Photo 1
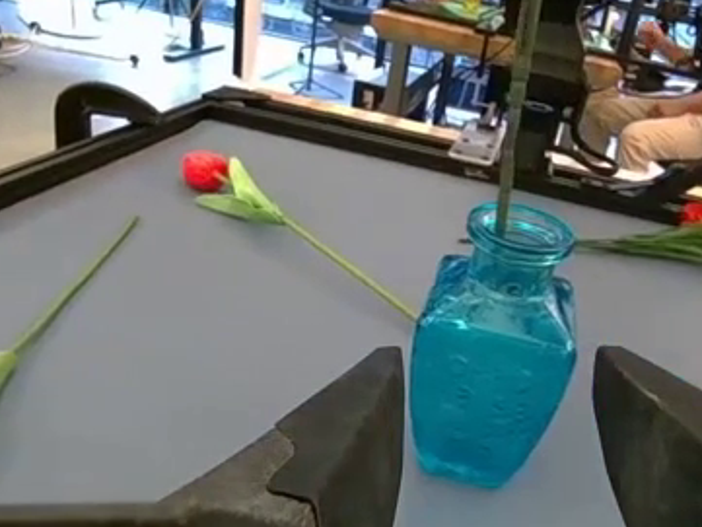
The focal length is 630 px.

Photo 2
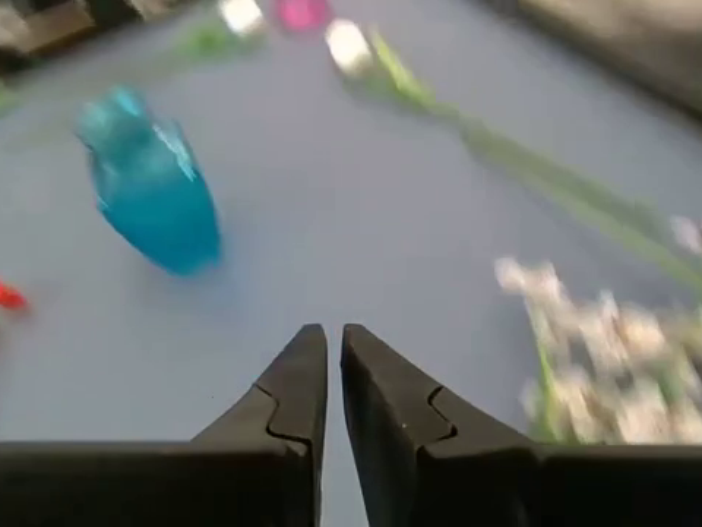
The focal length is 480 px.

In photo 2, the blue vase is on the left.
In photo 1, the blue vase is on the right.
